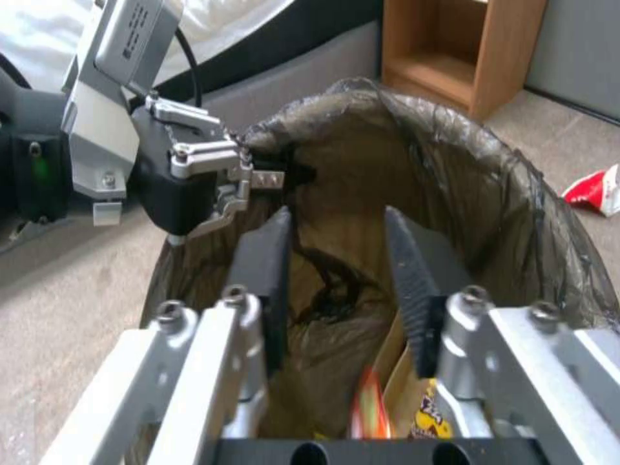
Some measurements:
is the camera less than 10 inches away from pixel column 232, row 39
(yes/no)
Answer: no
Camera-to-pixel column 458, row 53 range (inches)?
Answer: 45.0 inches
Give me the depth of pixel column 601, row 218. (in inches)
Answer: 26.8 inches
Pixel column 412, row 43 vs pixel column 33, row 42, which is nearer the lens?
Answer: pixel column 33, row 42
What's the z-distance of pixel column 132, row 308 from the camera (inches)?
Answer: 27.5 inches
